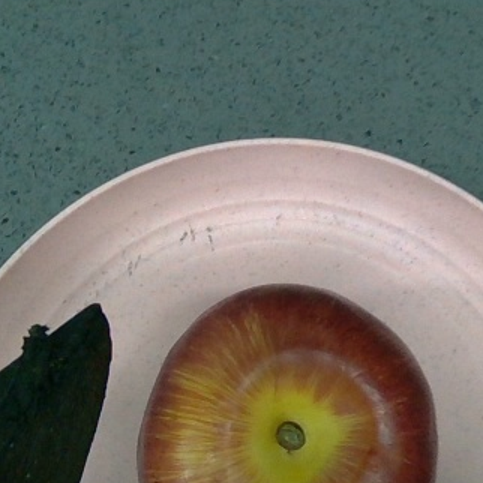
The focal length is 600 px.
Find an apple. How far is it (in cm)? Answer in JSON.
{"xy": [288, 444], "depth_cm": 13.4}
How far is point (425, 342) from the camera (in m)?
0.218
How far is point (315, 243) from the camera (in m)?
0.231
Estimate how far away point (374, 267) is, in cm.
22.9
